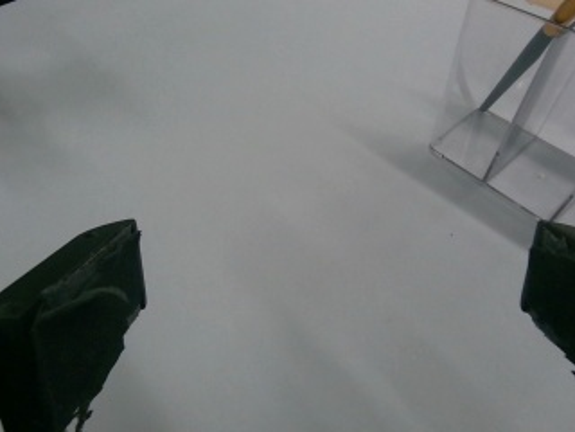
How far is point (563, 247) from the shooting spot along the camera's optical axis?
0.246 ft

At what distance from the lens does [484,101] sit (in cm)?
20.0

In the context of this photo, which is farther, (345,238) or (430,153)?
(430,153)

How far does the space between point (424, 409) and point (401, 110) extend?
19.4cm

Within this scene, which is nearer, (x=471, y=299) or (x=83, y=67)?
(x=471, y=299)

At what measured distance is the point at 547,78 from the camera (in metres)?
0.167

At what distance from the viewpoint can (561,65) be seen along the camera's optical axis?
160 millimetres

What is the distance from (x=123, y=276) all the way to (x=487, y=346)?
0.172 metres

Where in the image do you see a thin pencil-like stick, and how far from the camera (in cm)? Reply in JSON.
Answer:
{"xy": [532, 47], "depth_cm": 16.3}

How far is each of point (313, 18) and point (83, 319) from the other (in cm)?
35.5

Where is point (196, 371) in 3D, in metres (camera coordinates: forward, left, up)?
(0.190, 0.044, -0.076)

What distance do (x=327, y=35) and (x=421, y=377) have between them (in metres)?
0.284

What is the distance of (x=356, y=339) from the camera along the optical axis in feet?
0.627

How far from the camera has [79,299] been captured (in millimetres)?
67

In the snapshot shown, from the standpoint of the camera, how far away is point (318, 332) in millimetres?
195

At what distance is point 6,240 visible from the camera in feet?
0.805

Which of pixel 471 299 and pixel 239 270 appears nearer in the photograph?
pixel 471 299

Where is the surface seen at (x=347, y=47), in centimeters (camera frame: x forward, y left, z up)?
(32.6, -5.1, 14.1)
